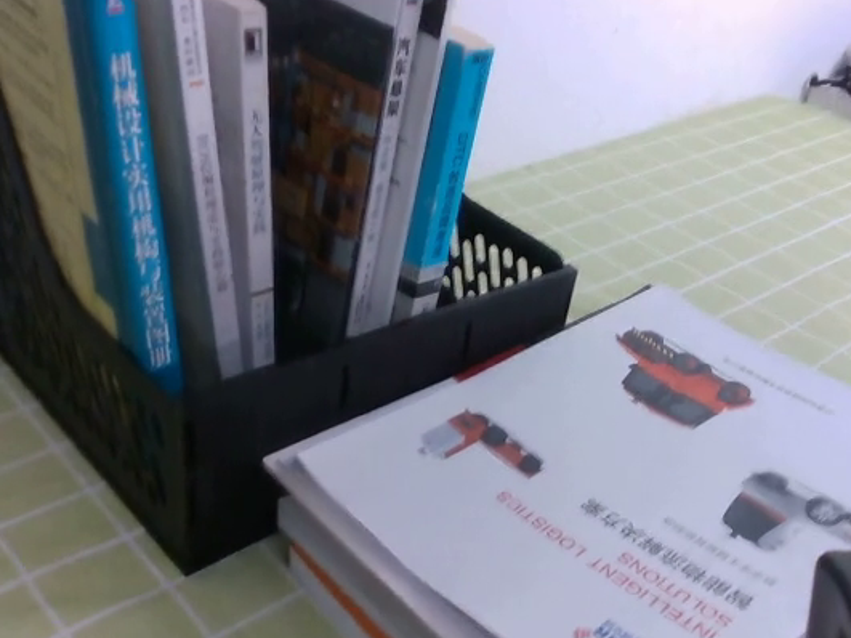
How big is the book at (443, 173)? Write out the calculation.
Physical size ≈ 14.1 cm
Endpoints: (414, 315), (473, 34)
Apparent size = √((473 - 414)² + (315 - 34)²) = 287 px
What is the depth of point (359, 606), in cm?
44.5
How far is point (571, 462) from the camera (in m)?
0.481
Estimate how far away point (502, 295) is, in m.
0.540
